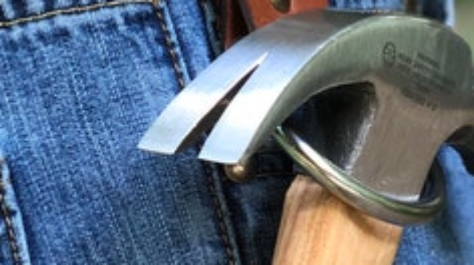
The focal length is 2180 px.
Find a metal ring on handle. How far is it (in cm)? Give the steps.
Pixel: (362, 189)
Opposite edges: (276, 139), (438, 213)
Size in pixels = sqrt((438 - 276)^2 + (213 - 139)^2) = 178 px
Physical size: about 5.3 cm
Distance = focal length * physical size / size in pixels = 2180 * 5.3 / 178 = 64.9 cm
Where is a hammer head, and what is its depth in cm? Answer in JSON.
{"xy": [362, 107], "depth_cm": 66.7}
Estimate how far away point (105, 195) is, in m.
0.66
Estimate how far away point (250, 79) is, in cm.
62.6
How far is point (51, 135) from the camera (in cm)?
65.0
